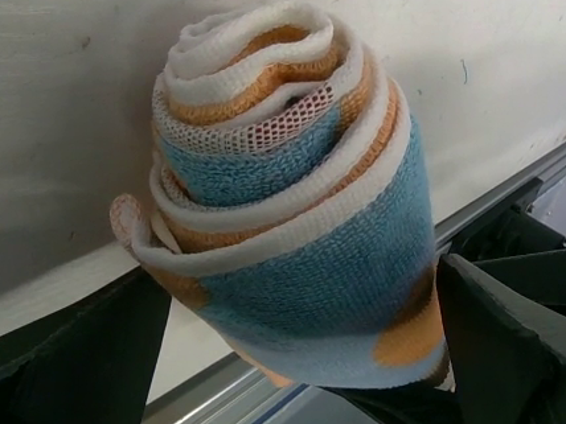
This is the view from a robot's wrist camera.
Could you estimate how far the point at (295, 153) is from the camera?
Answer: Approximately 9.6 cm.
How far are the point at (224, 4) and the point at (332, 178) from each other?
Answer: Approximately 7.0 cm.
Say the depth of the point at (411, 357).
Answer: Approximately 14.7 cm.
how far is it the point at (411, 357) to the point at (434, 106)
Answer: Approximately 16.6 cm.
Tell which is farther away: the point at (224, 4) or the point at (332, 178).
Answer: The point at (224, 4).
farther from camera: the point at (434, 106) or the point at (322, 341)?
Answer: The point at (434, 106).
